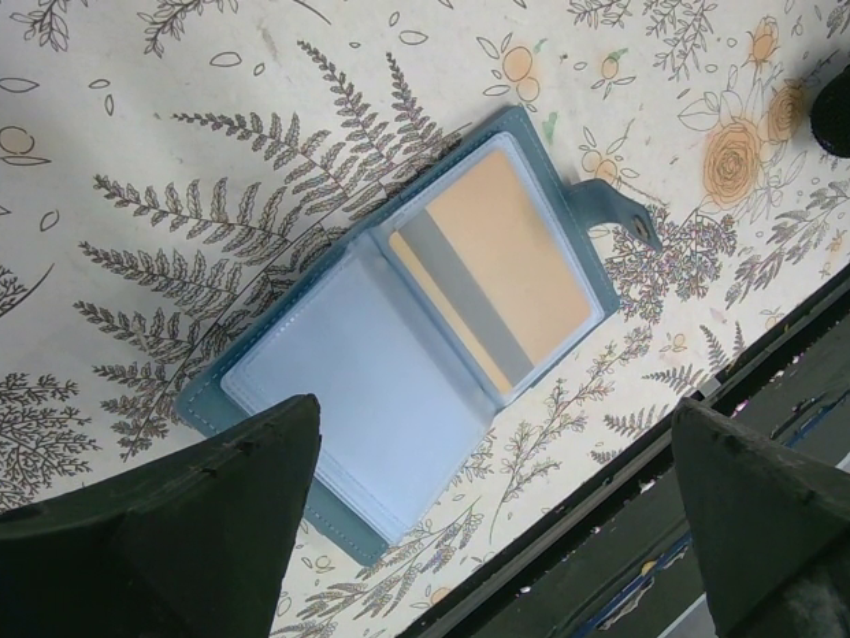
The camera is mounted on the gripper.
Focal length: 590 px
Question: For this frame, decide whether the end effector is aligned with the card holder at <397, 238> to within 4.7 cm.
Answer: Yes.

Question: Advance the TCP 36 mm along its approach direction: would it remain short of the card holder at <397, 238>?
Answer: Yes.

